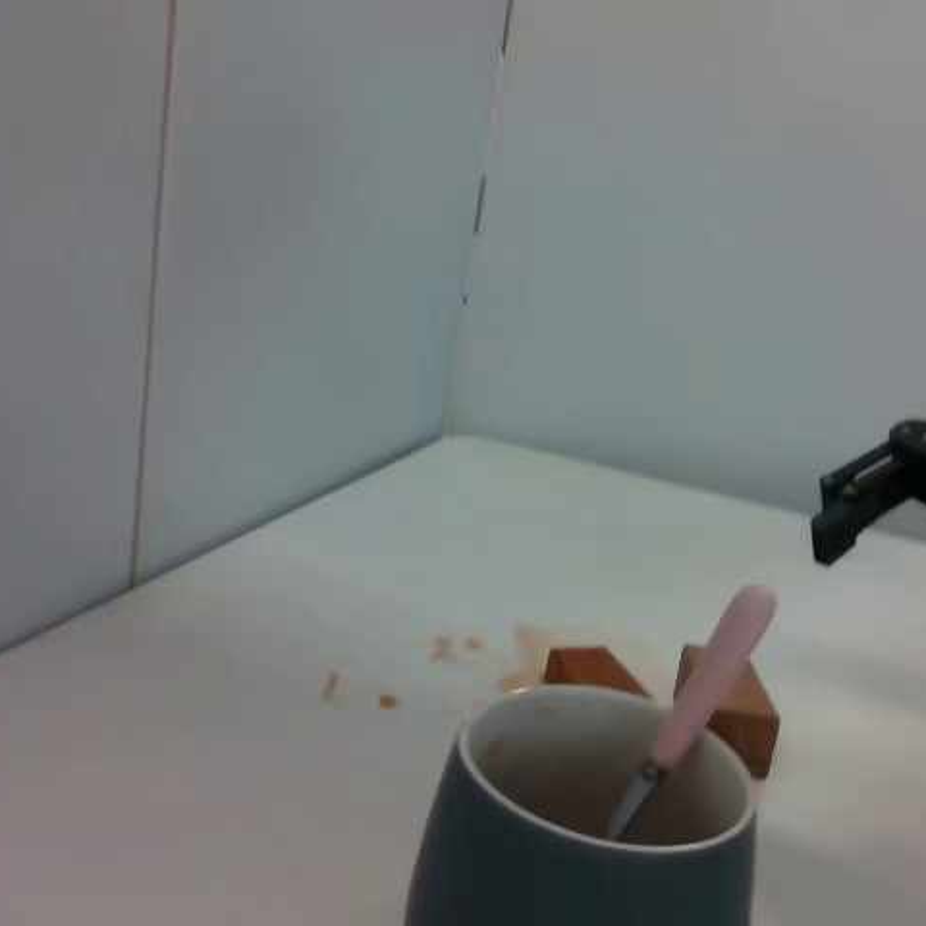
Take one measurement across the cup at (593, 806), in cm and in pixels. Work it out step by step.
Physical span ≈ 8.1 cm
Edges: (433, 806), (755, 806)
Span in the image = 755 - 433 = 322 px
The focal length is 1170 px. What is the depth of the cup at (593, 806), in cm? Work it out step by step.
Depth = focal length * physical span / span in the image = 1170 * 8.1 / 322 = 29.4 cm
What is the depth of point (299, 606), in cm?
59.3
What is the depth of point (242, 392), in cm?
64.8
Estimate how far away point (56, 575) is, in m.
0.533
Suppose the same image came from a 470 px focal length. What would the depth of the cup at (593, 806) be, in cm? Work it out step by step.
Depth = focal length * physical span / span in the image = 470 * 8.1 / 322 = 11.8 cm
